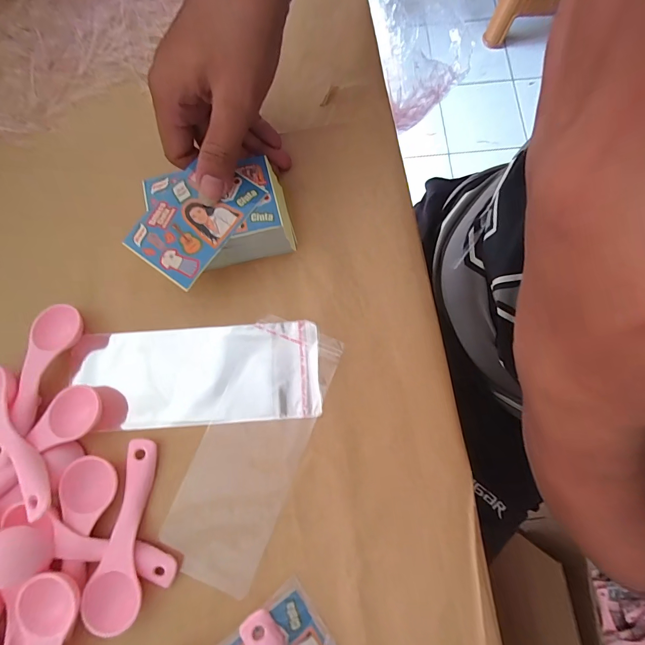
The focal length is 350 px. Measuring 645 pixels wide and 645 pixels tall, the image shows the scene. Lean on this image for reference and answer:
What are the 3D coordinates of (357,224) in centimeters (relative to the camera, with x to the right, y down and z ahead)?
(2.8, -8.0, 28.1)

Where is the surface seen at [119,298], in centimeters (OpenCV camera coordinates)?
(-16.0, -1.9, 27.3)

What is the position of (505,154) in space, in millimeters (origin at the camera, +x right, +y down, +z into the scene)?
(712, -653, 1345)

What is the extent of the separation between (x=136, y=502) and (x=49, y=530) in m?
0.050

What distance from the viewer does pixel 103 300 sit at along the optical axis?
27.4 centimetres

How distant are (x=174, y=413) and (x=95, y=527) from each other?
0.270ft

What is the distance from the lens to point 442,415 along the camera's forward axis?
9.70 inches

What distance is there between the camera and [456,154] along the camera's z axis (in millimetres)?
1340

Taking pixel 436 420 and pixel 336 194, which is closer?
pixel 436 420

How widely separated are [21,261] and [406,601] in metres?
0.386

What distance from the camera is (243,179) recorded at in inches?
9.88

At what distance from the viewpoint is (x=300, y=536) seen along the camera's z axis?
0.234 metres

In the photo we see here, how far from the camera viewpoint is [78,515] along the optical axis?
0.224 metres

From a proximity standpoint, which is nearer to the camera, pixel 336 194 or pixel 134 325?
pixel 134 325

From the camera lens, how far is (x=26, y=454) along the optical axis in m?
0.227

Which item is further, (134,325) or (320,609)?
(134,325)

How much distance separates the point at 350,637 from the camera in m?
0.220

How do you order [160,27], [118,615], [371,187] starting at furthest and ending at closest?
[160,27] → [371,187] → [118,615]

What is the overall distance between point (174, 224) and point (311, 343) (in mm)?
128

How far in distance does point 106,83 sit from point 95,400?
0.278m

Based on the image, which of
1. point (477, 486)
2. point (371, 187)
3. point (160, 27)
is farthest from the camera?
point (477, 486)

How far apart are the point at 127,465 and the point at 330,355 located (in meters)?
0.157

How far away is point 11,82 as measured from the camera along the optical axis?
1.015 ft
